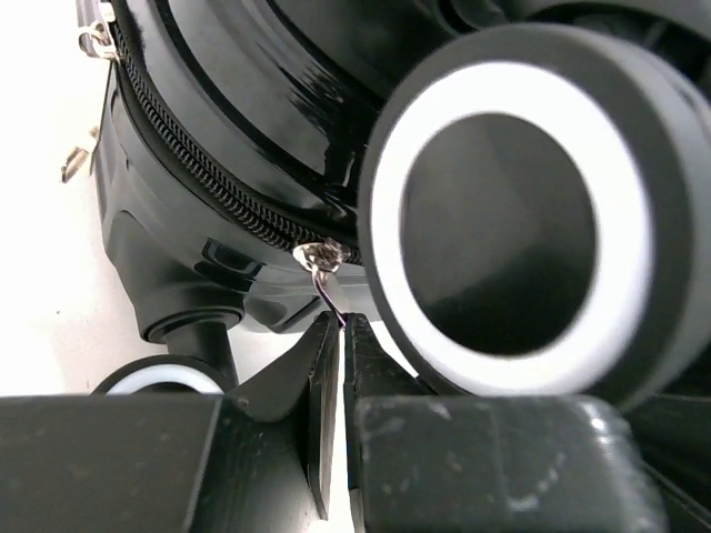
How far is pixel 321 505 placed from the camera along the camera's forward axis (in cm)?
9.5

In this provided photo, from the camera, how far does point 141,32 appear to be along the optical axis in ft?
0.381

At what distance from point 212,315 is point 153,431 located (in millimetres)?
154

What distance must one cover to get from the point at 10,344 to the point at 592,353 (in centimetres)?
20.0

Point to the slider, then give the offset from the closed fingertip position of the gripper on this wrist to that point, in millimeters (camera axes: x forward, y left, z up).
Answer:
(323, 258), offset (-11, 5, 21)

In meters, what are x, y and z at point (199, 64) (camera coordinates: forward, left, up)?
(0.109, 0.040, 0.052)

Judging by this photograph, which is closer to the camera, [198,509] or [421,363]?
[198,509]

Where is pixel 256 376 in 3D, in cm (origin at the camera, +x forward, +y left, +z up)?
(9.0, 2.1, -2.2)

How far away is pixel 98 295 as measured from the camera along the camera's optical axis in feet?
0.634

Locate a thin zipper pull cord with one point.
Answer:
(327, 291)

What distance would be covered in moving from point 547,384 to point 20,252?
0.211m

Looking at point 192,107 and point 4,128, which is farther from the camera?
point 4,128

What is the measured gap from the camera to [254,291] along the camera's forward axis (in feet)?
0.598

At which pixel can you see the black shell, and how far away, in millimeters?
(200, 167), 127 millimeters

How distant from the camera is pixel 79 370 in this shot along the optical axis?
17.6 cm

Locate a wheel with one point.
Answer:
(511, 211)

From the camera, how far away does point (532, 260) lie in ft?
0.195

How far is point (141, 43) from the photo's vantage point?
11.8 cm

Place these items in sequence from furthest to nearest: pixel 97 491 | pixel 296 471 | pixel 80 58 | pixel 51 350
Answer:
pixel 80 58
pixel 51 350
pixel 296 471
pixel 97 491

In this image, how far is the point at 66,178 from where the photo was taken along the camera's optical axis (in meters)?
0.207

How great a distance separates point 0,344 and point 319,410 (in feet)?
0.504
